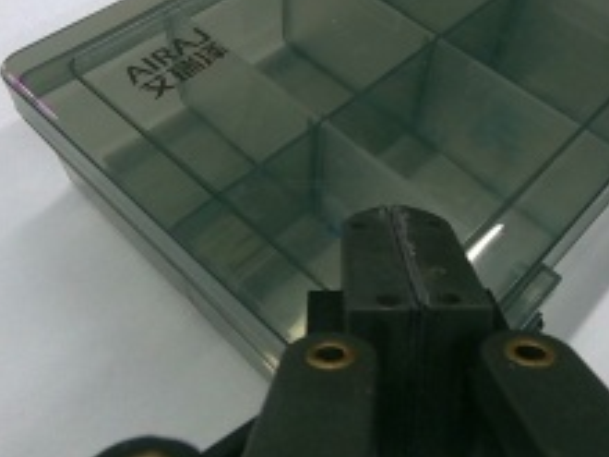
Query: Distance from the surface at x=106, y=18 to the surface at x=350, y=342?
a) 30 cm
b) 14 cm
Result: b) 14 cm
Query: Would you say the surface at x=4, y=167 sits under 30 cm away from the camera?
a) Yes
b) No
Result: a) Yes
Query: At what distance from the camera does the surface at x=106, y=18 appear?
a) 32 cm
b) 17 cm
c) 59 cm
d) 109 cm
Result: b) 17 cm
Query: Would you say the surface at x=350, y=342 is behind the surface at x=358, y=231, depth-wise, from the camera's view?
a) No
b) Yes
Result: a) No
